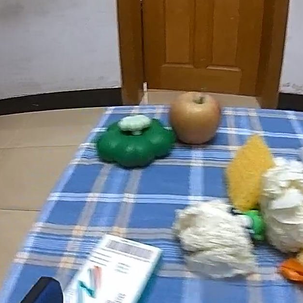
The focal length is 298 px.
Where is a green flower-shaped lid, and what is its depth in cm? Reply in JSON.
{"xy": [135, 141], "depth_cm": 33.6}
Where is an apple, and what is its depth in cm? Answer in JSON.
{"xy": [194, 117], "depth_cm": 34.9}
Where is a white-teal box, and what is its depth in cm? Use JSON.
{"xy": [111, 293], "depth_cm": 18.9}
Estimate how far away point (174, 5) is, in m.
1.644
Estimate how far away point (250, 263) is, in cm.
21.9
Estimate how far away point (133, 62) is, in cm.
168.2
